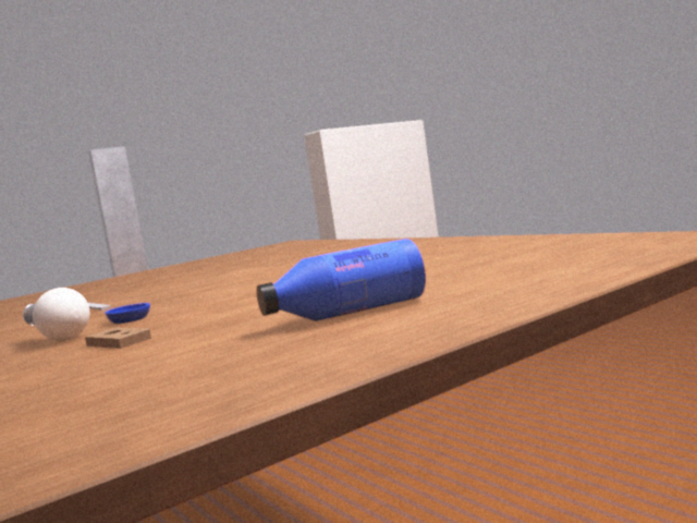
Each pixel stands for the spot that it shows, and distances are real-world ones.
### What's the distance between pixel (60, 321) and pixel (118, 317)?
8.2cm

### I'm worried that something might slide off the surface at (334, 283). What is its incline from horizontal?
79°

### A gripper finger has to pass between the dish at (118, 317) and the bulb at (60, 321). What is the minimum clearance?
3.1cm

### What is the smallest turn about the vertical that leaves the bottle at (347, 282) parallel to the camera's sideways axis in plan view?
22°

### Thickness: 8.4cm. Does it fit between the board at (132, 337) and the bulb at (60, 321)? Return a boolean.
false

